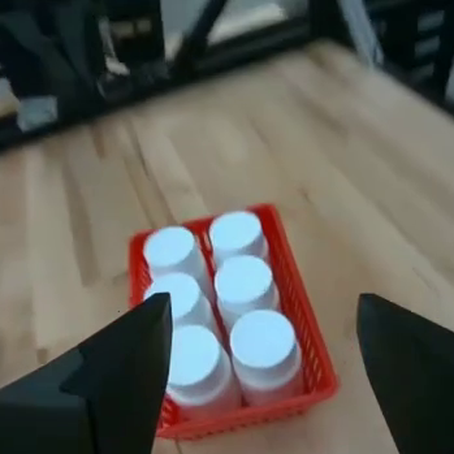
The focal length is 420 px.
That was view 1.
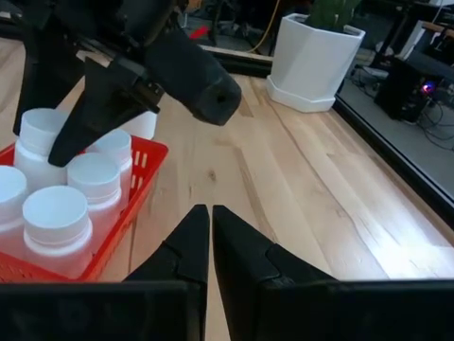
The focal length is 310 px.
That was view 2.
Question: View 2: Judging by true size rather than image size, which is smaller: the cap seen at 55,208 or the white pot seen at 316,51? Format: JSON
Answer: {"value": "cap"}

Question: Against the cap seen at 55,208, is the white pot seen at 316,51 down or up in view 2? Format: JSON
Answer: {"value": "up"}

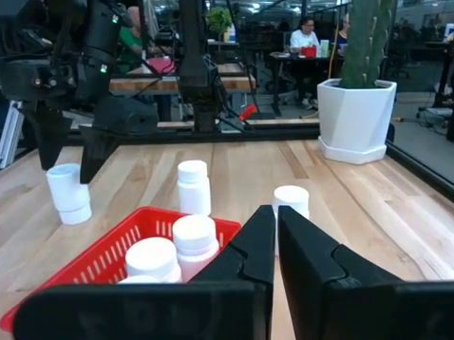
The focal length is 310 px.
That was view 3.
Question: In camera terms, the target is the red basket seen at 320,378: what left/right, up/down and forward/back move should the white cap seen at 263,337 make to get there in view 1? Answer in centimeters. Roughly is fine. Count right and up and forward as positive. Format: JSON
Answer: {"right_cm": 3, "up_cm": -2, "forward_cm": 1}

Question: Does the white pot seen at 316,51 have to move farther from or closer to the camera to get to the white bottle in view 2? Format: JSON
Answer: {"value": "closer"}

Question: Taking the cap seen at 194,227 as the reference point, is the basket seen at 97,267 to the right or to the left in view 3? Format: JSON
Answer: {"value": "left"}

